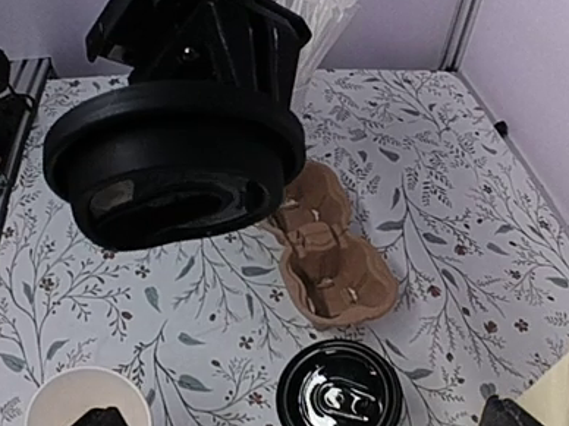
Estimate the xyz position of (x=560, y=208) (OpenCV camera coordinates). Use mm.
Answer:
(391, -1, 635)

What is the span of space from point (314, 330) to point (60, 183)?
371mm

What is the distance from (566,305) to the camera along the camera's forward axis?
0.519 metres

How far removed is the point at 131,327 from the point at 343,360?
0.216m

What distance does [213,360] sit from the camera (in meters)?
0.448

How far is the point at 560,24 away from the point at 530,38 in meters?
0.074

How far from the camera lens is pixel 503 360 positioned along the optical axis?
1.533ft

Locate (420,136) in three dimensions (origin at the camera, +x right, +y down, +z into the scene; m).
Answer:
(0.197, -0.110, 0.703)

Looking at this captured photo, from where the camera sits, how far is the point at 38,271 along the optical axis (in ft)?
1.599

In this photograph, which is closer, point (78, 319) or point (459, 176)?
point (78, 319)

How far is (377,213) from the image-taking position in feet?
1.949

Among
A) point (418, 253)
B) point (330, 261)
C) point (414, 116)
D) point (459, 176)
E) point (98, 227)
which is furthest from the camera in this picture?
point (414, 116)

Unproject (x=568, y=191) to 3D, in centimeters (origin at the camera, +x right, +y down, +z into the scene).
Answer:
(39.7, -2.6, 62.2)

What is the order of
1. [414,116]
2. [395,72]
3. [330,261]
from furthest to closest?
[395,72] → [414,116] → [330,261]

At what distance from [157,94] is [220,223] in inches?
2.23

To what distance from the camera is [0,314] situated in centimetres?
44.6

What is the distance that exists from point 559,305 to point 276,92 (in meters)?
0.483

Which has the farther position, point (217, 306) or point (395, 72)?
point (395, 72)

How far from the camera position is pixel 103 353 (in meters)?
0.437

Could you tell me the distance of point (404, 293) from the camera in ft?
1.697

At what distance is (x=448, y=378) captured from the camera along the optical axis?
1.483ft

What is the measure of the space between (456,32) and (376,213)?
0.465 meters

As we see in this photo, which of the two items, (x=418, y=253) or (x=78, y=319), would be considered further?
(x=418, y=253)
